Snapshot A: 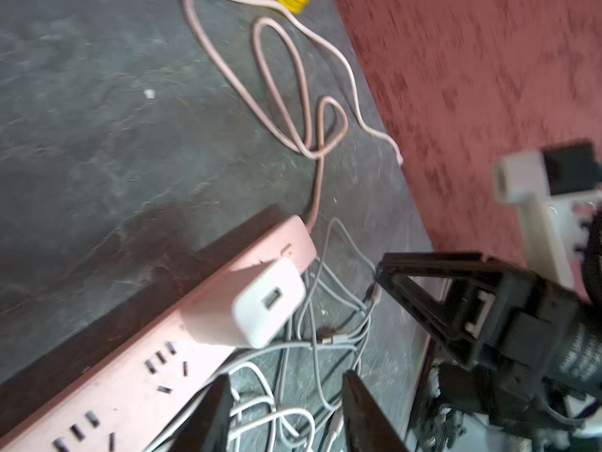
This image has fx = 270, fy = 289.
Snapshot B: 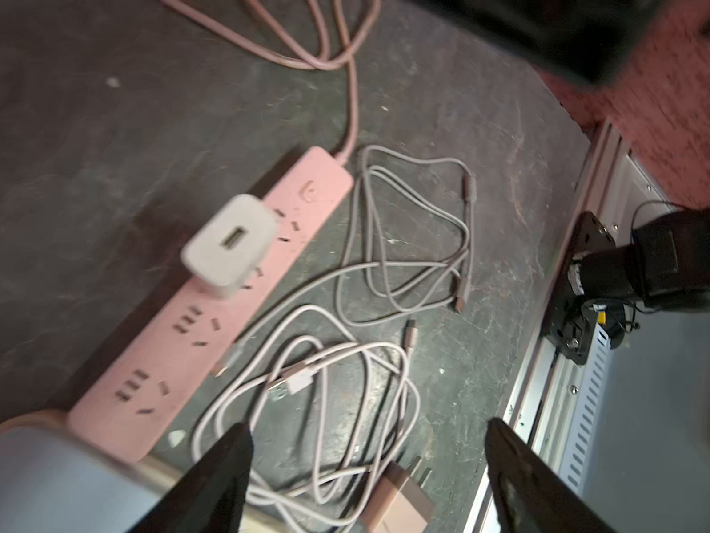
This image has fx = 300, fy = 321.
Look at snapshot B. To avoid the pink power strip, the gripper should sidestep right.
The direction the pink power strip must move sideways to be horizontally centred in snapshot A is right.
